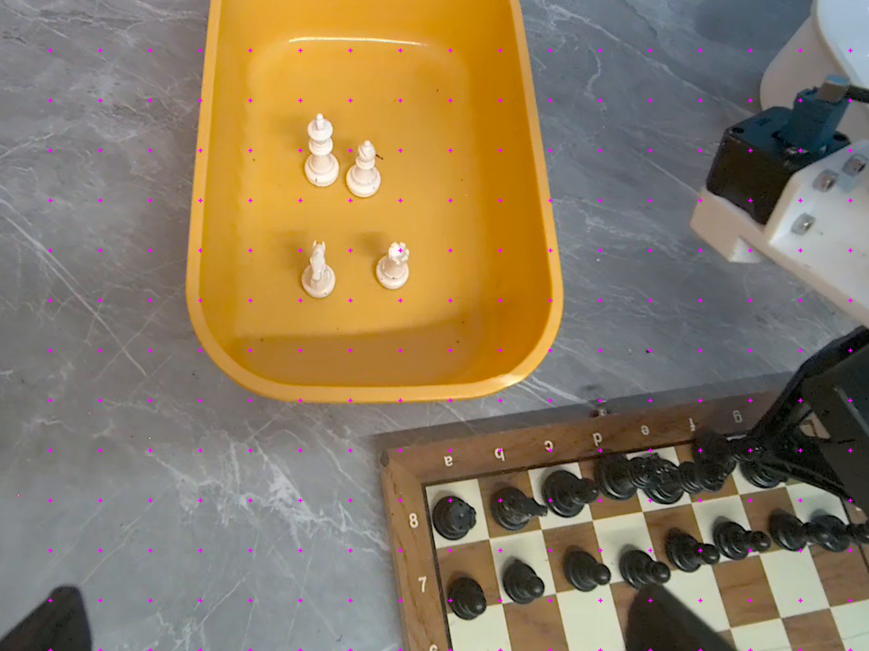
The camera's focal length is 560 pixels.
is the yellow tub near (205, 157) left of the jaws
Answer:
Yep
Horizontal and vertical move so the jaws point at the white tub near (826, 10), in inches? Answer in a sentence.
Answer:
Translate 11.4 inches right and 3.2 inches up.
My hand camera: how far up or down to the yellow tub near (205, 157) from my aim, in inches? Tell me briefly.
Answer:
Around 1.1 inches up, I think.
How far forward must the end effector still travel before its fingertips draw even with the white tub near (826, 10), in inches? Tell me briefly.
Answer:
Around 12.4 inches to go.
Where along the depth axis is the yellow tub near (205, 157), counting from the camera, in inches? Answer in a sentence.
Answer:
The depth is 10.1 inches.
